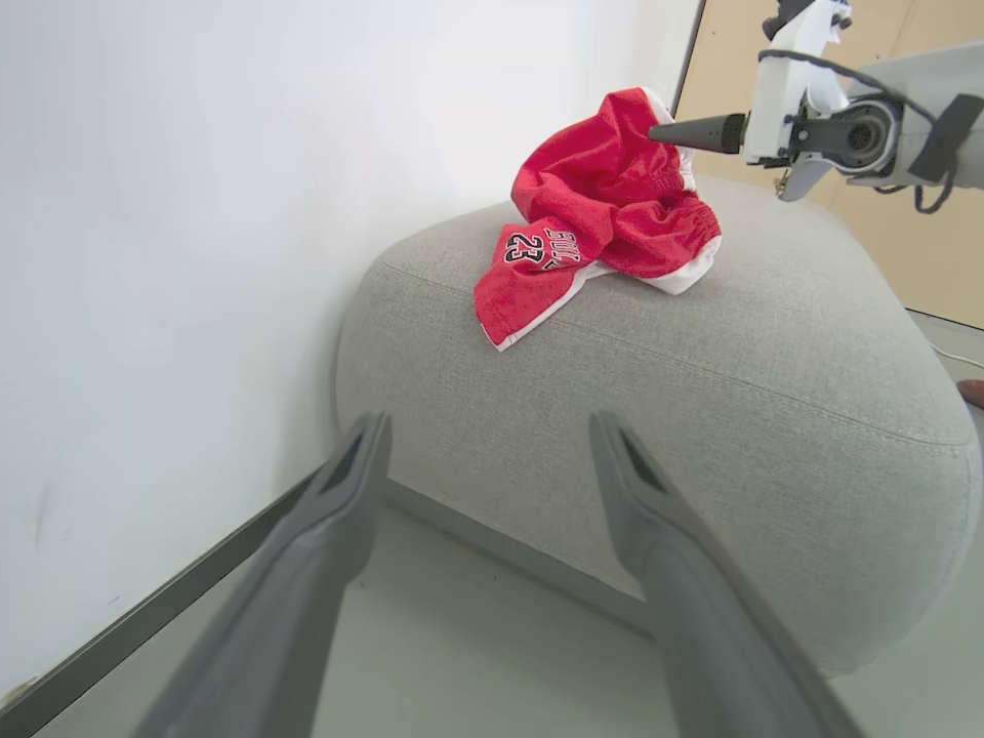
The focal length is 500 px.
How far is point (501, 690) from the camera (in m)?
0.473
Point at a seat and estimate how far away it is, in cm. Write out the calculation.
Location: (747, 338)
Edge pixels: (361, 282), (982, 495)
Size in the image = √((982 − 361)² + (495 − 282)²) = 657 px
Physical size ≈ 52.4 cm
Distance from the camera = focal length × physical size ÷ size in the image = 500 × 52.4 ÷ 657 = 39.9 cm
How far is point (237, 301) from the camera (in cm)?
43.4
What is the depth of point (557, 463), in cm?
42.6
